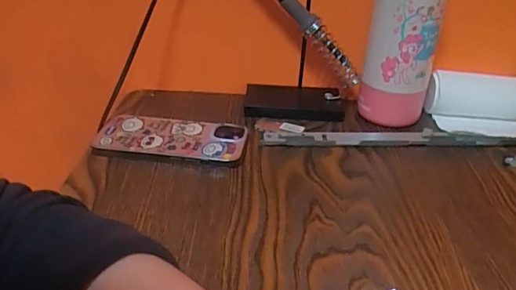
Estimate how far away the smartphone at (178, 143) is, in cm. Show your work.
Edges: (97, 133), (244, 146)
True size across the line of sight: about 14.9 cm
Size in pixels = sqrt((244 - 97)^2 + (146 - 133)^2) = 148 px
Focal length: about 450 px
Distance = focal length * true size / size in pixels = 450 * 14.9 / 148 = 45.3 cm
